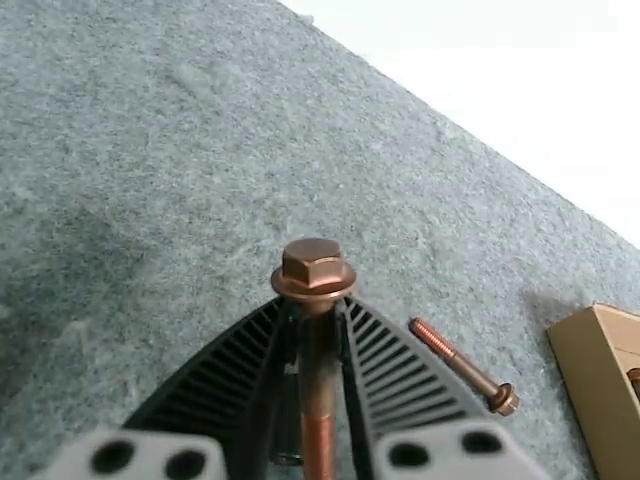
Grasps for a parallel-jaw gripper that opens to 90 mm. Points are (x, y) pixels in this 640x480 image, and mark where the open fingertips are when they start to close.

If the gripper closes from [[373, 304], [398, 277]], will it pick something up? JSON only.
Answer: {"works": false, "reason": "misses"}

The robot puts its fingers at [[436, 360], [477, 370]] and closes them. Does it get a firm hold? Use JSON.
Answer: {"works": false, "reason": "slips"}

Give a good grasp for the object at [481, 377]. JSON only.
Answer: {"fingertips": [[447, 383], [465, 348]]}

